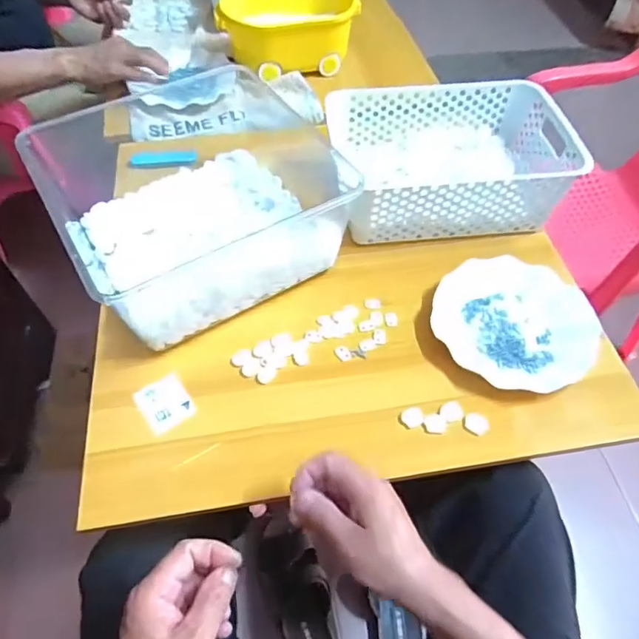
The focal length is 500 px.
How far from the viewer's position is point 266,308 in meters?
0.611

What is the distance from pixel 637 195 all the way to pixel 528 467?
0.769m

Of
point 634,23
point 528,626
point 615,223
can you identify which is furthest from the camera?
point 634,23

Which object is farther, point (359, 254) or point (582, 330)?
point (359, 254)

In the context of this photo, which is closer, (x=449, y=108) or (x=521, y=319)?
(x=521, y=319)

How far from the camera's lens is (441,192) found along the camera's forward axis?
59.6 cm

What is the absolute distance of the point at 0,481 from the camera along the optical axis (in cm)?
90.0

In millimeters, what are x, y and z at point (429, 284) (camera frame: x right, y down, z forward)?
(138, -44, 622)

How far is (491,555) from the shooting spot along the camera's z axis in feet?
1.639

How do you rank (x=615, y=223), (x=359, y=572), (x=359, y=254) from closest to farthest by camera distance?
(x=359, y=572)
(x=359, y=254)
(x=615, y=223)

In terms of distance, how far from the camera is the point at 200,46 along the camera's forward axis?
936 mm

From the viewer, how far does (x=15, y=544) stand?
941mm

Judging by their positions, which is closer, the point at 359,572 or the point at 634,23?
the point at 359,572

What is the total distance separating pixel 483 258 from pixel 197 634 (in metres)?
0.507

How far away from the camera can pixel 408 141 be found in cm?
73.7

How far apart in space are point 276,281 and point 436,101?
14.31 inches

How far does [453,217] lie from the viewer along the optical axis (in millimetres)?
639

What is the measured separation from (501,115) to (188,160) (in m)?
0.472

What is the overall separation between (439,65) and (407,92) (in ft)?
5.060

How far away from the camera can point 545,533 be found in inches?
19.57

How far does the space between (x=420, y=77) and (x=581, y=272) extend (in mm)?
550

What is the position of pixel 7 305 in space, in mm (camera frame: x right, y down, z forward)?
(-602, -26, 955)

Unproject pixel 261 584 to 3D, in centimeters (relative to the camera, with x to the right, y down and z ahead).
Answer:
(-10.0, 45.8, 85.5)
